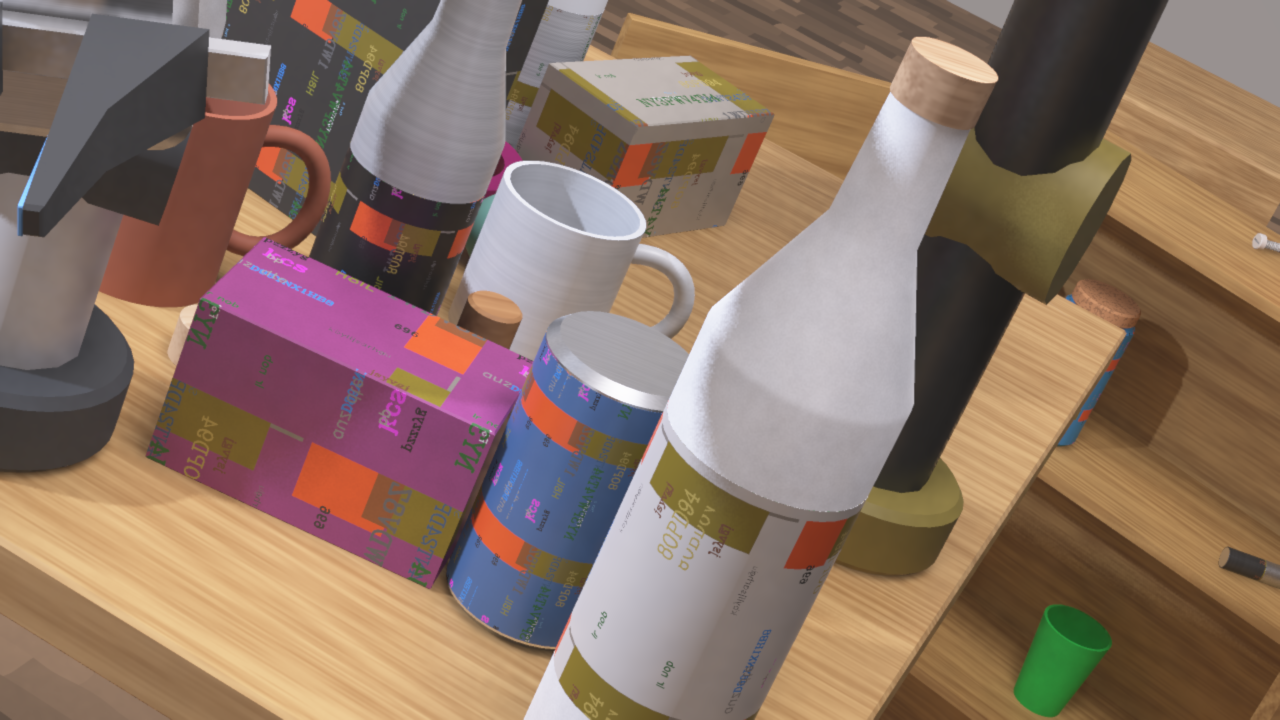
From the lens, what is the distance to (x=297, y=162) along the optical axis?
1177 mm

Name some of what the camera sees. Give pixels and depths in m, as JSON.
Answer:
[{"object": "bottle", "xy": [770, 437], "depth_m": 0.787}, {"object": "mug", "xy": [562, 254], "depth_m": 1.111}]

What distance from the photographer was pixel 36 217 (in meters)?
0.460

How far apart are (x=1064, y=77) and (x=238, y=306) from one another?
1.143ft

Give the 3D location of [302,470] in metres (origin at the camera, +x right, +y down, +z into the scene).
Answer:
(-0.132, 0.043, 0.943)

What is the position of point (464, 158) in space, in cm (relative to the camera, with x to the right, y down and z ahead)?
(-7.1, -8.2, 97.9)

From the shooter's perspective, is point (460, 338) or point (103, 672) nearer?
point (103, 672)

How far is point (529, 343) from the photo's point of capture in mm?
1132

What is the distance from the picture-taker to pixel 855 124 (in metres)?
2.236

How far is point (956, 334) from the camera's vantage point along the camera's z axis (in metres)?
1.063

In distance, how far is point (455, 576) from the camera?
948 millimetres

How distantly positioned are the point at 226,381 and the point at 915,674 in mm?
1541

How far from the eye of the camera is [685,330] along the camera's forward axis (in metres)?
1.251

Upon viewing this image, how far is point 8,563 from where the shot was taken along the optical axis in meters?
0.876

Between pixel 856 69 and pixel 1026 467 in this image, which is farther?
pixel 856 69

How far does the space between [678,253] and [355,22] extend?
0.267 metres

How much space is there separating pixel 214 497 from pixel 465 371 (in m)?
0.111
